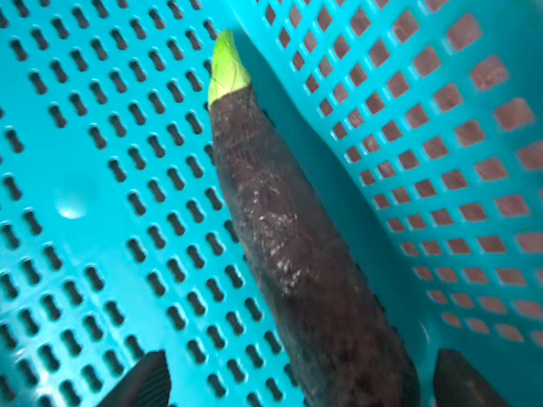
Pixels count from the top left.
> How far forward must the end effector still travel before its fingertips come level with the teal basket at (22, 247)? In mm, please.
49 millimetres
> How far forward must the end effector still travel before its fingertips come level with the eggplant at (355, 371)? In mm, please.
14 millimetres
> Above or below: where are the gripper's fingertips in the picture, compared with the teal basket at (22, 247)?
below
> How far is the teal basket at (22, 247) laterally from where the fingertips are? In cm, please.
left: 11.0 centimetres
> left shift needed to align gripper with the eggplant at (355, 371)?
no
